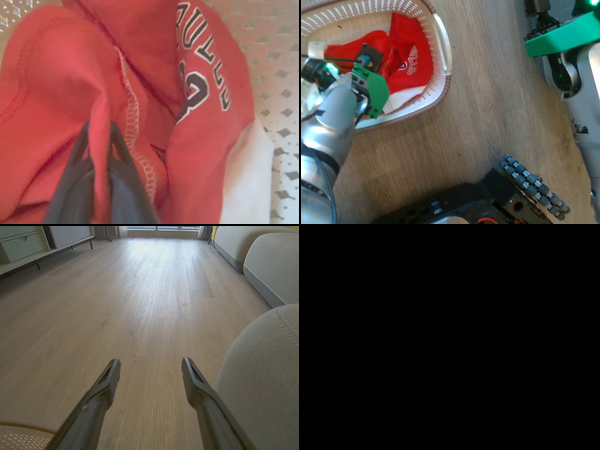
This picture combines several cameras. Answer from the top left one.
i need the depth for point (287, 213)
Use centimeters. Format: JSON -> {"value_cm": 14.9}
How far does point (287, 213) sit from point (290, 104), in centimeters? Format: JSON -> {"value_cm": 6.4}
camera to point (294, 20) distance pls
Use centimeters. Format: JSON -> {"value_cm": 13.5}
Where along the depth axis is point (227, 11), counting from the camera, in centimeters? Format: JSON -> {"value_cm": 15.4}
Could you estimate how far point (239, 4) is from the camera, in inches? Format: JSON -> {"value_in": 5.8}
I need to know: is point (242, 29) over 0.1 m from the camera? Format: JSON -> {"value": true}
